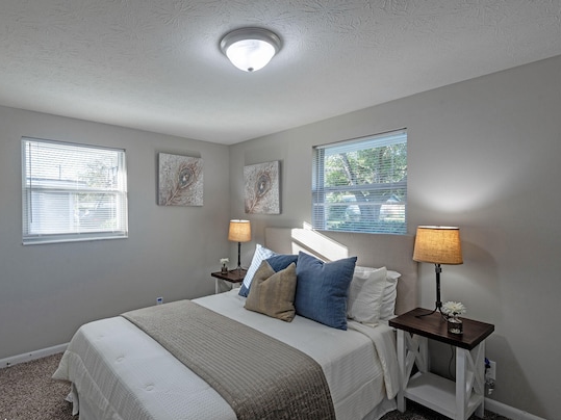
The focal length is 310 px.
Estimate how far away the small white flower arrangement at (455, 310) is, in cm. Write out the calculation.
Endpoints: (441, 309), (465, 309)
True size ≈ 15.7 cm
Size in pixels = 465 - 441 = 24 px
Distance = focal length × true size / size in pixels = 310 × 15.7 / 24 = 202.8 cm
